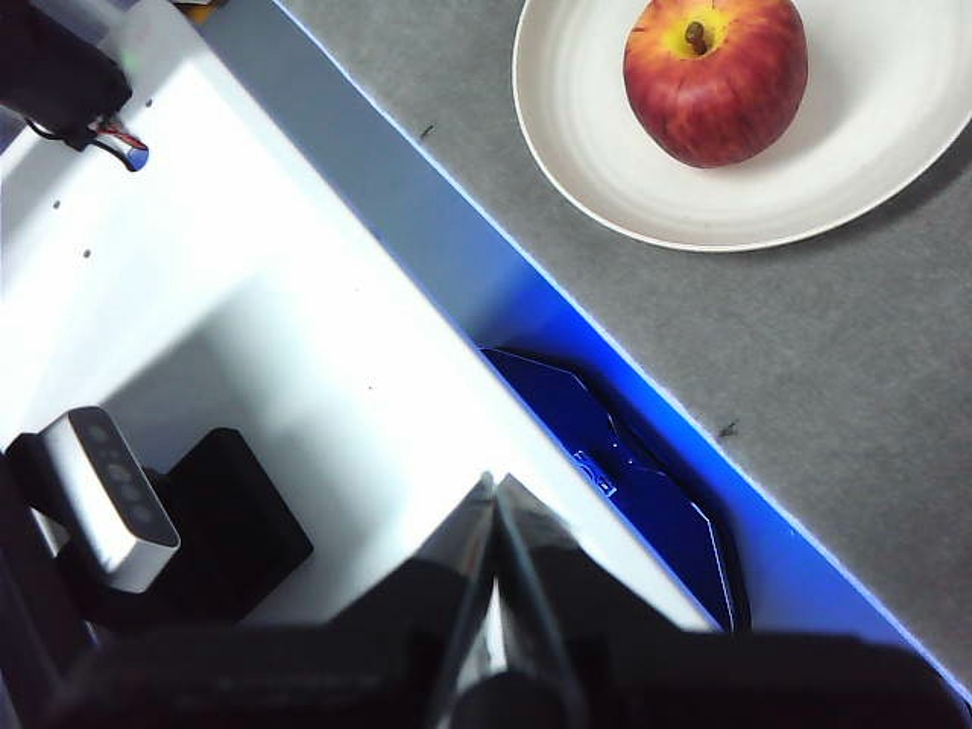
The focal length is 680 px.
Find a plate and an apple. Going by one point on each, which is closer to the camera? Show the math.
Plate: at (886, 105), depth ≈ 28.5 cm
Apple: at (714, 67), depth ≈ 25.0 cm
Depths: 25.0 < 28.5
Answer: apple
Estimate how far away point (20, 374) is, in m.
0.444
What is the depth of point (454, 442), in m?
0.331
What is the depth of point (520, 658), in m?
0.101
